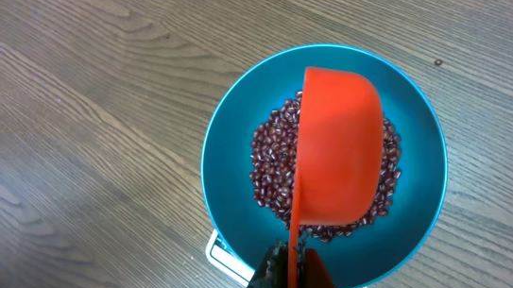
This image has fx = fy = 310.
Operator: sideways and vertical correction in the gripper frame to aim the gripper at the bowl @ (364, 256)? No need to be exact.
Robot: Right 5cm, down 9cm.
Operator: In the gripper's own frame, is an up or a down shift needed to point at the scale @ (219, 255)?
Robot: Down.
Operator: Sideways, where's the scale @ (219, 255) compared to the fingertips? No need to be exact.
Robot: Left 8cm.
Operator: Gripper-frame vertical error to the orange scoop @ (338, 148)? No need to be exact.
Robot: Up 3cm.
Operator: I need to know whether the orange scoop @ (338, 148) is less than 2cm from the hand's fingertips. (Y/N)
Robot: N.
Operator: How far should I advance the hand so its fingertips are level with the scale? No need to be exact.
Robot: Around 16cm.
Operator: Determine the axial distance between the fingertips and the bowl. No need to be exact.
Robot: Around 10cm.
